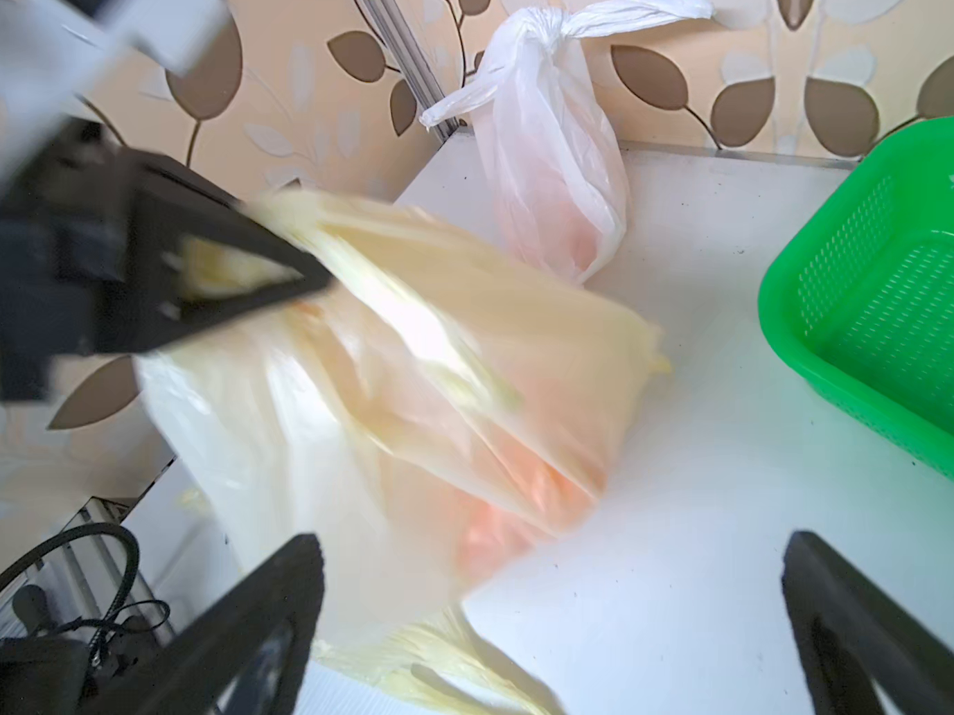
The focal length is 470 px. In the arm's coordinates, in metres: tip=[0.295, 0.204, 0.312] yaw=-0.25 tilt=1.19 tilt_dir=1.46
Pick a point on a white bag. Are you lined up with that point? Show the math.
White bag: pixel (549, 165)
Spot straight below the gripper: (695, 677)
Offset right in the image ≈ -0.055 m
Offset up in the image ≈ 0.371 m
Image right, in the arm's axes = (cos(yaw), sin(yaw)) = (cos(-0.25), sin(-0.25)) = (0.969, -0.247)
Image up, in the arm's axes = (-sin(yaw), cos(yaw)) = (0.247, 0.969)
Move = offset right * image right + offset up * image up = -0.055 * (0.969, -0.247) + 0.371 * (0.247, 0.969) = (0.038, 0.373) m
Target = tip + move = (0.295, 0.204) + (0.038, 0.373) = (0.333, 0.577) m
Distance to move = sqrt(0.038^2 + 0.373^2) = 0.375 m
Lined up (within 0.02 m)? 0.375 >= 0.02, so no
